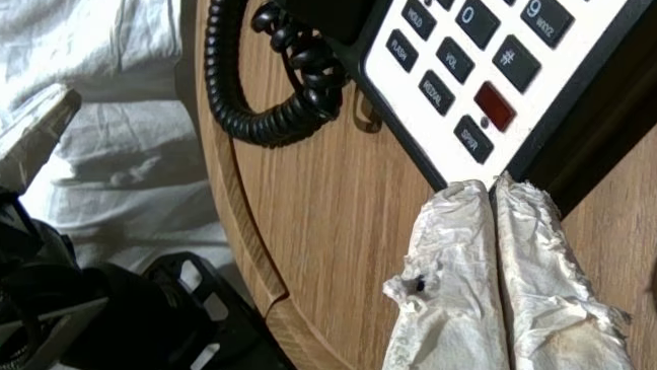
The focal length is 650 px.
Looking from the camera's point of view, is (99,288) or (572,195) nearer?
(572,195)

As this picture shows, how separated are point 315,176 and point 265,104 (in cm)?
5.6

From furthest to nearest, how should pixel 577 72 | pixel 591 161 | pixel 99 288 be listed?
1. pixel 99 288
2. pixel 591 161
3. pixel 577 72

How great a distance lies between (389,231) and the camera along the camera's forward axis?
26.1 centimetres

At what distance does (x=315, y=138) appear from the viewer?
11.78 inches

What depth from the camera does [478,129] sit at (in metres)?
0.190

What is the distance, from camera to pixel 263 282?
311 millimetres

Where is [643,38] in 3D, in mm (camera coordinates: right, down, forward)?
(76, -36, 153)

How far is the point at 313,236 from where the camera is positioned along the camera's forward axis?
0.294m

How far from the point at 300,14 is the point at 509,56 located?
0.265ft

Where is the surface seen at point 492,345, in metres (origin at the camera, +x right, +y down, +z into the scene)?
(0.021, 0.021, 0.083)

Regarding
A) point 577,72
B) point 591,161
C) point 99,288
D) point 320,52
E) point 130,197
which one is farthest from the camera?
point 130,197

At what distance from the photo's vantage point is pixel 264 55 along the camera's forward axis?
13.30 inches

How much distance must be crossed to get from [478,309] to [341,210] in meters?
0.195

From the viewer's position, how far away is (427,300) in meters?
0.091

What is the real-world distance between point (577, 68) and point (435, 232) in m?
0.084

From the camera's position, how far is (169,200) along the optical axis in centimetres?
62.4

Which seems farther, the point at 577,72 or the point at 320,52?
the point at 320,52

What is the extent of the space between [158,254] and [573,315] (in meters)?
0.596

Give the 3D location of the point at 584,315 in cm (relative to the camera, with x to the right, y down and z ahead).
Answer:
(3.5, 1.8, 8.5)

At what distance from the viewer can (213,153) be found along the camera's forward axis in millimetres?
354

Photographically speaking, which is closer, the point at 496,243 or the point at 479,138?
the point at 496,243

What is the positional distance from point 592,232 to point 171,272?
46.9 cm
